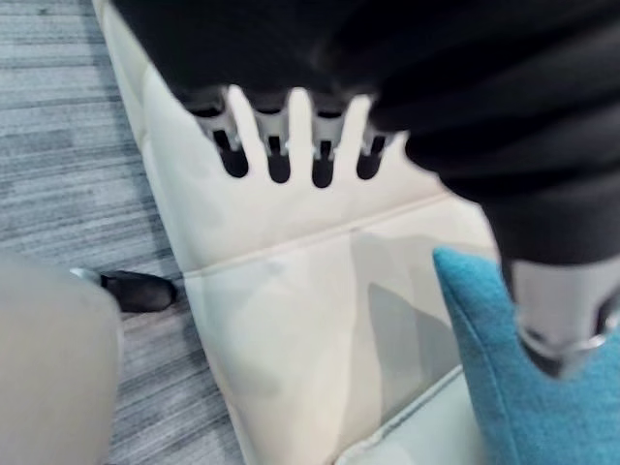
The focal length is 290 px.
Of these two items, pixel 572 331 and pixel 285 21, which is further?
pixel 572 331

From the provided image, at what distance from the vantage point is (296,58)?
56 millimetres

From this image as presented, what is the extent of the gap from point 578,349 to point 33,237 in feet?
2.281

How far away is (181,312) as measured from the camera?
0.575 metres

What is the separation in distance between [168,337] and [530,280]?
0.621 m

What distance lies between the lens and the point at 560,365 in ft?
0.265

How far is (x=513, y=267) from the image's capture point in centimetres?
6.5

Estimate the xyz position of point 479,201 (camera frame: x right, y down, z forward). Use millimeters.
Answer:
(34, -9, 61)

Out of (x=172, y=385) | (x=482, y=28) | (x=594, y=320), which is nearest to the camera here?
(x=482, y=28)

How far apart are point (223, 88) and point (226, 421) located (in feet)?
2.156

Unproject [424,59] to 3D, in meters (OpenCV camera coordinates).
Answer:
(0.018, -0.031, 0.049)

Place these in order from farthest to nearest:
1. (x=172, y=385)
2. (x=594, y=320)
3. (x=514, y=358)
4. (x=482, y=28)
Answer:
(x=172, y=385) > (x=514, y=358) > (x=594, y=320) > (x=482, y=28)

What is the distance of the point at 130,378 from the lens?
52.7 centimetres

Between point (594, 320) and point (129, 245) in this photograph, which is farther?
point (129, 245)

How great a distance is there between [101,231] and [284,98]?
23.68 inches

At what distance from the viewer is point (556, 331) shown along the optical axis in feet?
0.233

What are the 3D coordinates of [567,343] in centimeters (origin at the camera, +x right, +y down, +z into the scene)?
(6.2, 2.5, 7.3)

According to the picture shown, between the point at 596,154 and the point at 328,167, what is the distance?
11.2 cm

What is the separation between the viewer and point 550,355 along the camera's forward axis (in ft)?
0.260

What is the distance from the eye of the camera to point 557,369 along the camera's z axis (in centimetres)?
8.3

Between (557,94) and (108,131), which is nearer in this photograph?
(557,94)

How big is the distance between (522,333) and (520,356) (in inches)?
3.21

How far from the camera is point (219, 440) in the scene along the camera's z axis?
1.862 ft
